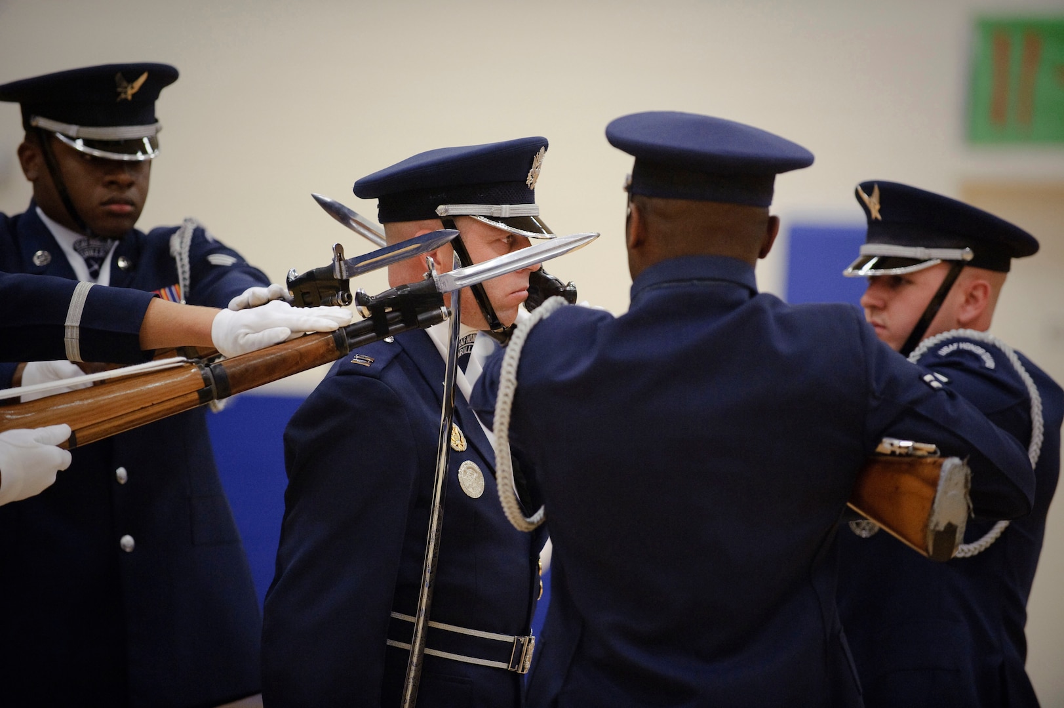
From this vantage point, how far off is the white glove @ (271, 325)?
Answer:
Maybe 204 cm.
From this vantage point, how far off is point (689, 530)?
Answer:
Maybe 180 cm.
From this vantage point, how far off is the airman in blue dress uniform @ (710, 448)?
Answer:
Maybe 177 cm.
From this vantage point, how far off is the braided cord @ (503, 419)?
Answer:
Maybe 186 cm.
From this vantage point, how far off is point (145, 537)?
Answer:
Maybe 259 cm.
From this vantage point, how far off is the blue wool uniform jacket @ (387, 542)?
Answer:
Maybe 205 cm.
